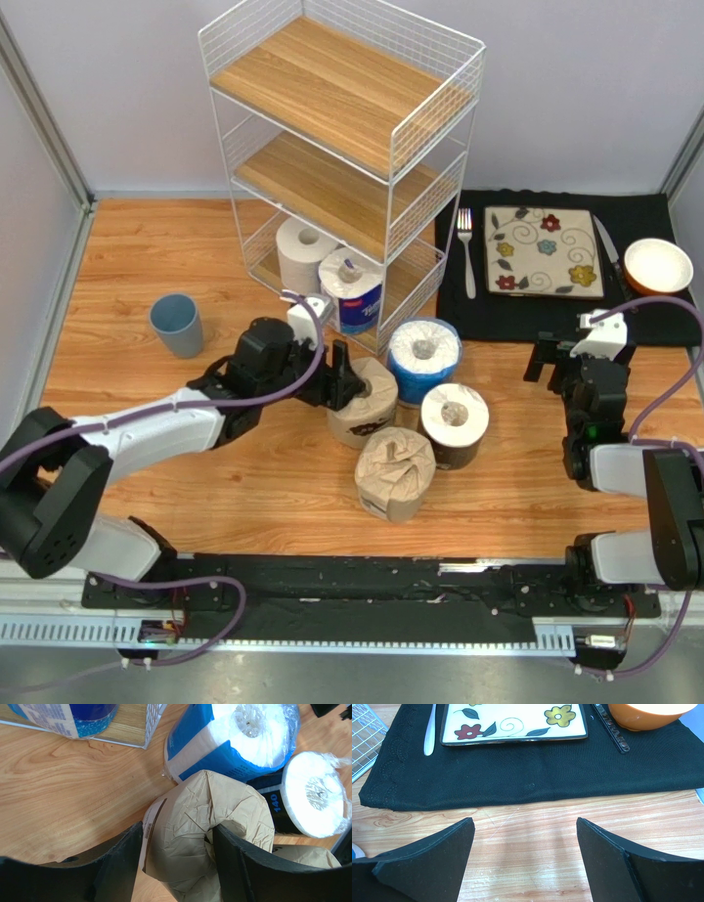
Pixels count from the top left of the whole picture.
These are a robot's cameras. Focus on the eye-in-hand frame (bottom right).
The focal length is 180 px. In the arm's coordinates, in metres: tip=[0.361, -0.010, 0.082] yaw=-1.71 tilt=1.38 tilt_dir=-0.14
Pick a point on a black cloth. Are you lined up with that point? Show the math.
Black cloth: at (530, 782)
Where the gripper would land if it went straight down: (526, 843)
Gap right in the image ≈ 0.006 m
Gap up in the image ≈ 0.076 m
Image right, in the arm's axes = (cos(yaw), sin(yaw)) = (cos(-1.71), sin(-1.71)) = (-0.139, -0.990)
Image up, in the arm's axes = (-sin(yaw), cos(yaw)) = (0.990, -0.139)
Move = gap right × image right + gap up × image up = 0.006 × (-0.139, -0.990) + 0.076 × (0.990, -0.139) = (0.074, -0.017) m
Target = tip + move = (0.361, -0.010) + (0.074, -0.017) = (0.435, -0.027) m
Length of the move = √(0.074² + (-0.017)²) = 0.076 m
Lined up (within 0.02 m)? 0.076 ≥ 0.02, so no
